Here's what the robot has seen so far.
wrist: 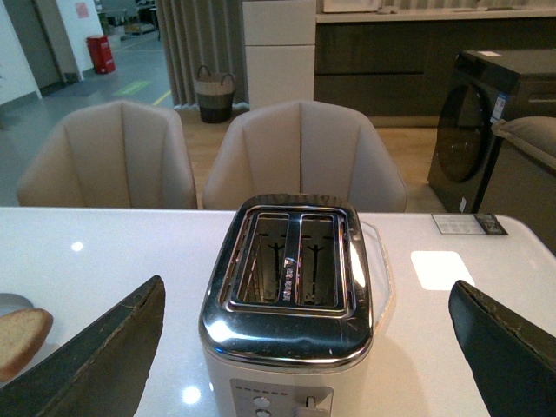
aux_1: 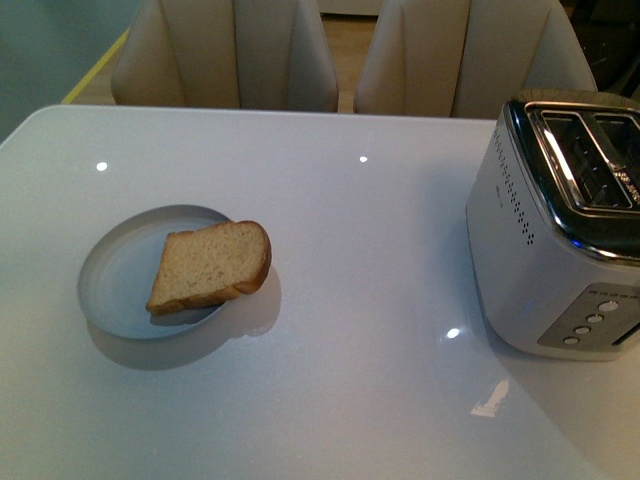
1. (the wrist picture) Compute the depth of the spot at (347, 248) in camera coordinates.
37.3 centimetres.
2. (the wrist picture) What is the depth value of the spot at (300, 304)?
31.7 centimetres.
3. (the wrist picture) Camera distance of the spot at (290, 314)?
29.8 centimetres.
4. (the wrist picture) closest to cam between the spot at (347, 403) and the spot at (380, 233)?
The spot at (347, 403).
